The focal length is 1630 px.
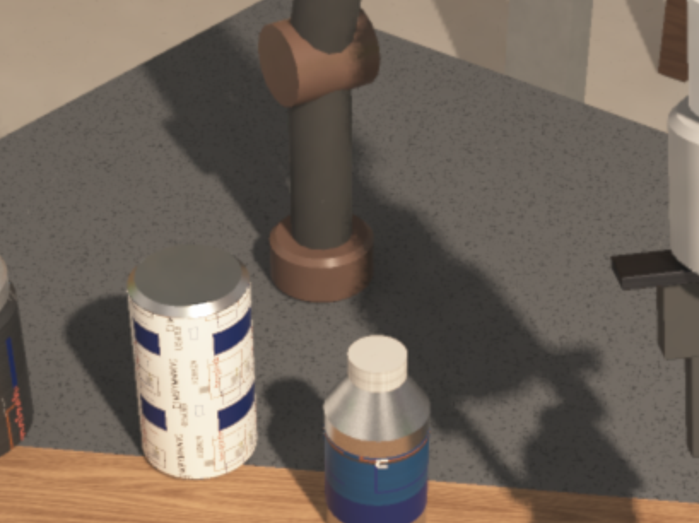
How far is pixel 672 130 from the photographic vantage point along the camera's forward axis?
651 millimetres

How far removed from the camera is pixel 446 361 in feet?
3.315

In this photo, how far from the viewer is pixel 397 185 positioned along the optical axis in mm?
1175

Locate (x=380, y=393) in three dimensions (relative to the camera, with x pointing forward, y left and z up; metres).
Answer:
(0.830, -0.016, -0.067)

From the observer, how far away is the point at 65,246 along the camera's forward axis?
43.81 inches

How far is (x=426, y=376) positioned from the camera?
0.998 metres

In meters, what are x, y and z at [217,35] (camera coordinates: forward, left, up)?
(1.369, 0.111, 0.191)

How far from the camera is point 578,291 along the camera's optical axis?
1070 millimetres

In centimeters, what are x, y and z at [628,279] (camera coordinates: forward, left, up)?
(66.8, -11.3, -0.7)

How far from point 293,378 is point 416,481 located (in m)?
0.160

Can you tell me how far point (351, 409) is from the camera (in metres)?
0.835

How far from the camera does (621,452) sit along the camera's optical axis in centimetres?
94.3

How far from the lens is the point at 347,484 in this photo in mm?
854
